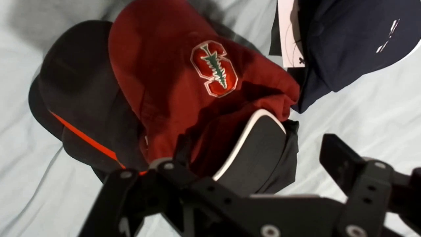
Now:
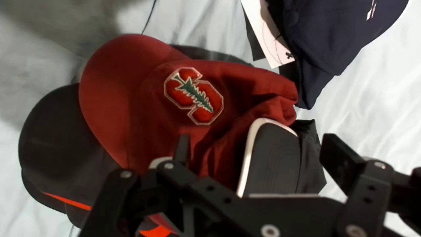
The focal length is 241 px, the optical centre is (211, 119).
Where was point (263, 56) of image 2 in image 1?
[279, 54]
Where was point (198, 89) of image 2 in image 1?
[220, 65]
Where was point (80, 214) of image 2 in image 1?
[75, 141]
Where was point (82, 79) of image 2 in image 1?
[116, 20]
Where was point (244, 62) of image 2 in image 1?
[261, 53]
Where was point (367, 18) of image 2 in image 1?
[377, 51]
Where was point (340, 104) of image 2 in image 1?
[326, 117]
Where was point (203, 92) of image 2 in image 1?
[223, 69]
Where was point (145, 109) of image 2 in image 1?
[170, 67]
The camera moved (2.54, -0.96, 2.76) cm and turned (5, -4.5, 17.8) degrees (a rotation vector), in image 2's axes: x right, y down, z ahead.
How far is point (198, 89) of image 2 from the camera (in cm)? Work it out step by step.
Match in image 1: (220, 65)
Lens distortion: small
Corrected for the turn = (220, 65) rotated by (-5, 4.5, -17.8) degrees = (225, 83)
Parallax in x = 225 − 198 = 27 px
Pixels from centre = 225 − 211 = 14 px
Depth = (focal length × move right − pixels from centre × move ahead) / parallax = (241 × 2.54 − 14 × 2.76) / 27 = (612.14 − 38.64) / 27 = 573.5 / 27 = 21.2 cm
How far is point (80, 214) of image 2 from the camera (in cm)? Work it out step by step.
Match in image 1: (75, 141)
Lens distortion: small
Corrected for the turn = (75, 141) rotated by (-5, 4.5, -17.8) degrees = (112, 198)
Parallax in x = 112 − 80 = 32 px
Pixels from centre = 112 − 211 = -99 px
Depth = (focal length × move right − pixels from centre × move ahead) / parallax = (241 × 2.54 − (-99) × 2.76) / 32 = (612.14 − (-273.24)) / 32 = 885.38 / 32 = 27.7 cm
